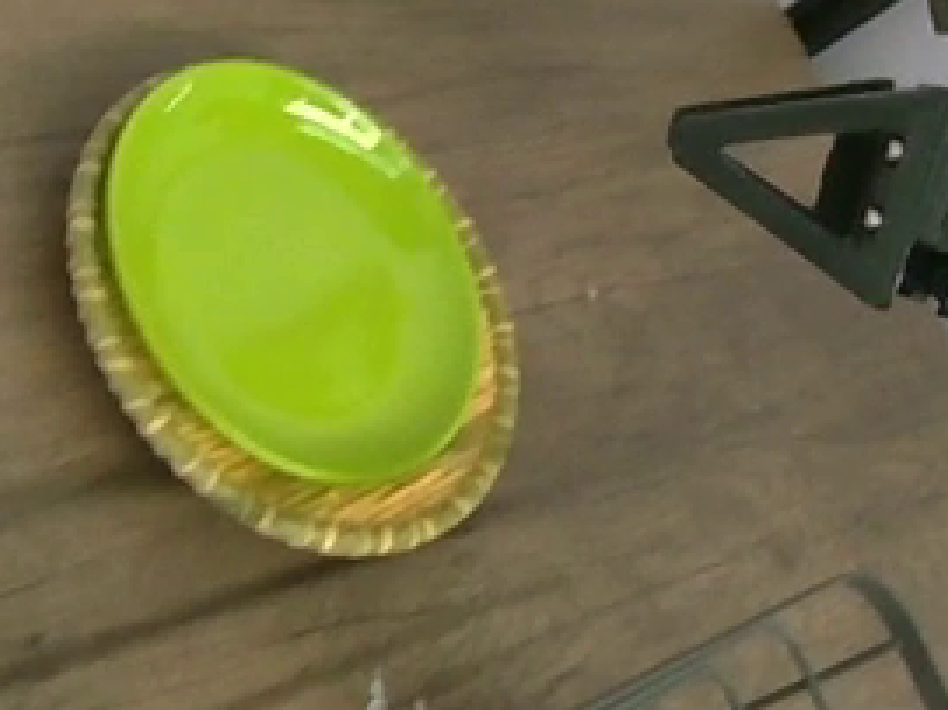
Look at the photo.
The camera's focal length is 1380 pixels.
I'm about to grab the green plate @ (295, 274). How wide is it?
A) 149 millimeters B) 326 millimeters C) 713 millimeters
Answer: A
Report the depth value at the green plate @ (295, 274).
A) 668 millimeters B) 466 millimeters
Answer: B
